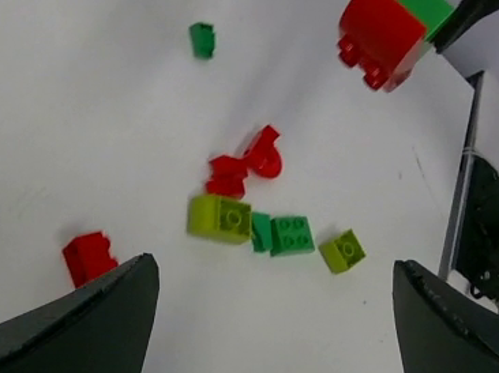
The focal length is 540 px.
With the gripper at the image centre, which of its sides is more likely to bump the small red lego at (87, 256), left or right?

left

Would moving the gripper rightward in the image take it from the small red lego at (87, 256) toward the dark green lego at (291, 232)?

yes

